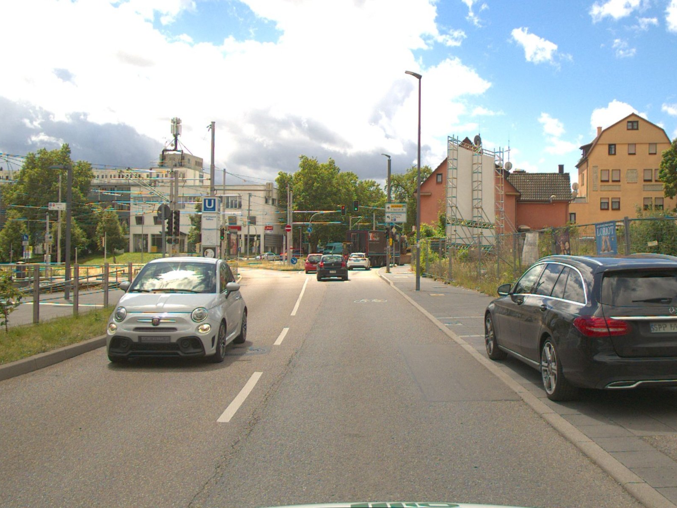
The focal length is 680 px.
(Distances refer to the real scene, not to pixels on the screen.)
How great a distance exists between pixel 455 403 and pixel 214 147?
141 feet

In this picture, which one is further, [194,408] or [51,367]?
[51,367]

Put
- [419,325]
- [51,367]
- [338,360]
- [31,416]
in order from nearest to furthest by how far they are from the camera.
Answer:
[31,416], [51,367], [338,360], [419,325]

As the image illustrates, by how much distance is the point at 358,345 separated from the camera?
1197cm

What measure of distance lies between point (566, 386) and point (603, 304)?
0.94 meters

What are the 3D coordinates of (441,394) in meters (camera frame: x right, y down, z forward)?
(1.13, 1.48, 7.52)

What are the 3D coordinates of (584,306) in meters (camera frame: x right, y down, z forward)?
(2.36, 0.48, 6.47)

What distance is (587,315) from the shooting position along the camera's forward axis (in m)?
6.33

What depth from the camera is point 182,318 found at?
32.4 ft

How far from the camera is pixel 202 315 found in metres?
10.0

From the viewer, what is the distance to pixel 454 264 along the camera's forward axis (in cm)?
3542

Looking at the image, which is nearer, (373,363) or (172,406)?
(172,406)

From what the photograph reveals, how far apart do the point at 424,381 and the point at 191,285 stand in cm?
583

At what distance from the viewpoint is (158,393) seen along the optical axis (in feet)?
26.2

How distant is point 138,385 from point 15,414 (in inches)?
72.3

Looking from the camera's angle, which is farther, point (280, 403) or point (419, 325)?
point (419, 325)

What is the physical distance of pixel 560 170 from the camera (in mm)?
67387

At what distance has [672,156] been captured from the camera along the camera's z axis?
2762 inches

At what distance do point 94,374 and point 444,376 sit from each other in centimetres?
462

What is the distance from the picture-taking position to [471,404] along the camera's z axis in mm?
7050

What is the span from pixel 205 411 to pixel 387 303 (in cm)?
1531

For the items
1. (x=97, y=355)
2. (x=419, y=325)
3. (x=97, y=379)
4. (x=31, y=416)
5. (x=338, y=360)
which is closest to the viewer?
(x=31, y=416)

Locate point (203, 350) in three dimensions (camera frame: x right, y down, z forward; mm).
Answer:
(-1939, 1323, 9963)
